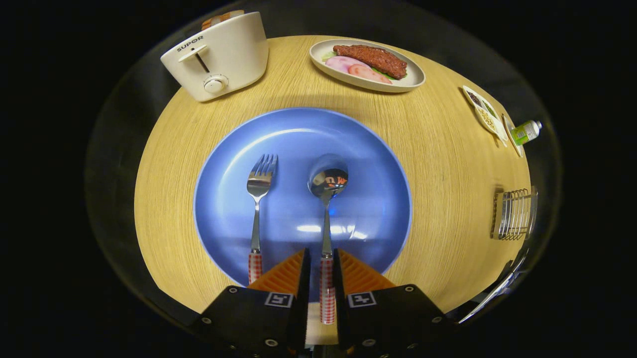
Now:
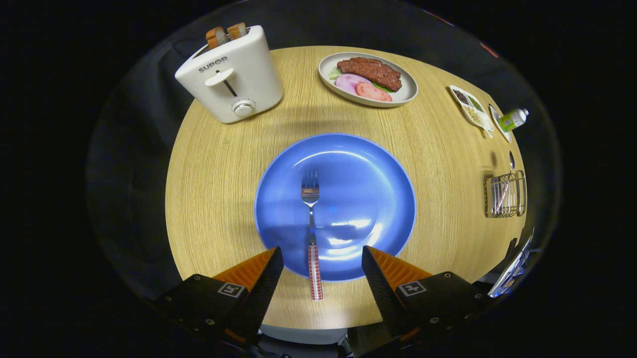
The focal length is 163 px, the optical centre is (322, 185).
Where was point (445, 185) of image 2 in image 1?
[451, 194]
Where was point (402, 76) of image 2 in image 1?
[408, 66]
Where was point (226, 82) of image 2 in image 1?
[198, 58]
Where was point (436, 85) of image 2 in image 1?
[447, 83]
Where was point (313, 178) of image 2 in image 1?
[269, 163]
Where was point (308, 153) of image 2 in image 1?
[270, 134]
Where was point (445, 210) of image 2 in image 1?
[447, 227]
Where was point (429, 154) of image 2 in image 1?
[434, 153]
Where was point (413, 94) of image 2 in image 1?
[419, 83]
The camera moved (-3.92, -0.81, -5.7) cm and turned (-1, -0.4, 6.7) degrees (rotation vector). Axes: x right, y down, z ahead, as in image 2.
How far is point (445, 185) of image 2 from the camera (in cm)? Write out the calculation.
Match in image 1: (451, 194)
Lens distortion: too large to triangulate
Depth by eye ≈ 21.7 cm
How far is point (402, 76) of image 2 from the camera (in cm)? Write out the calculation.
Match in image 1: (408, 66)
Lens distortion: too large to triangulate
Depth by eye ≈ 24.7 cm
